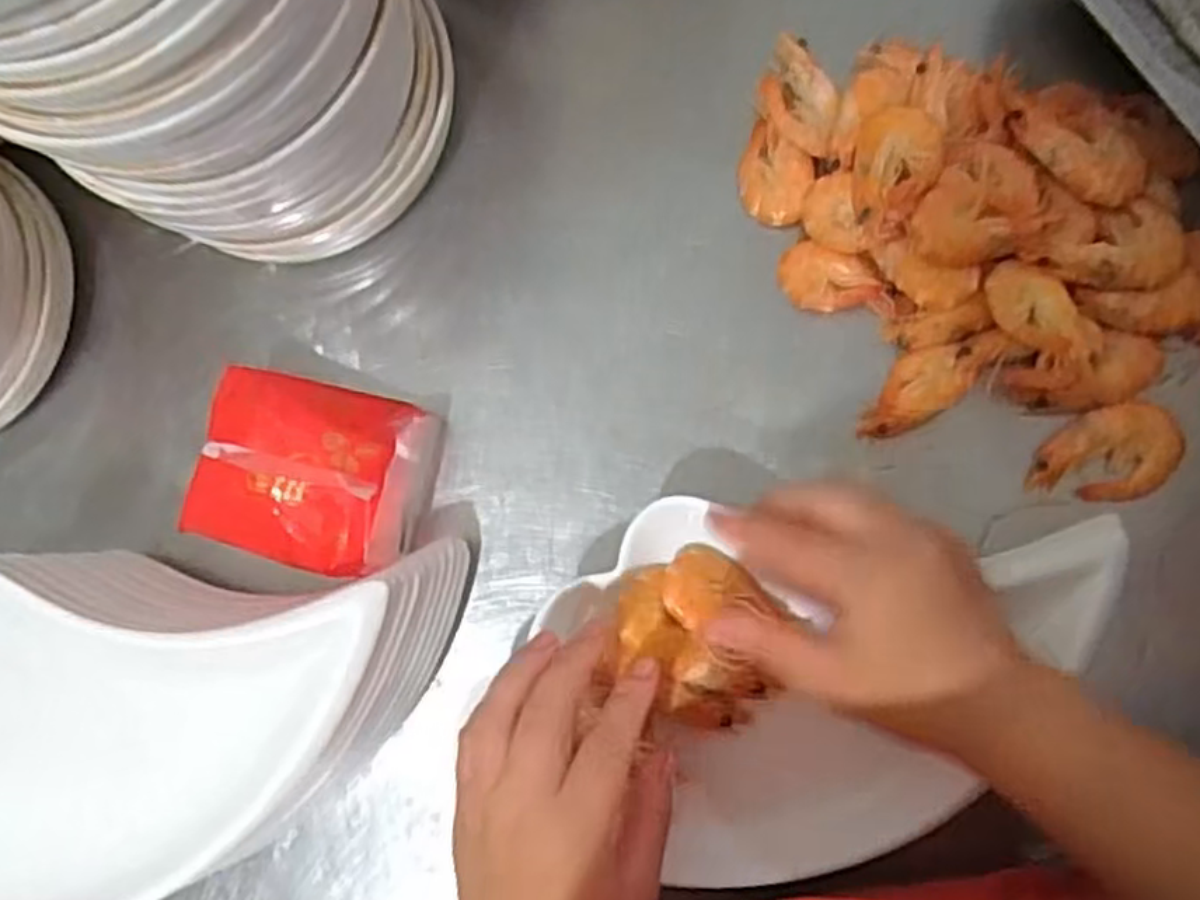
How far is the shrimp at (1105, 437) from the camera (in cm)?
49.4
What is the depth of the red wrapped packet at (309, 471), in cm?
52.1
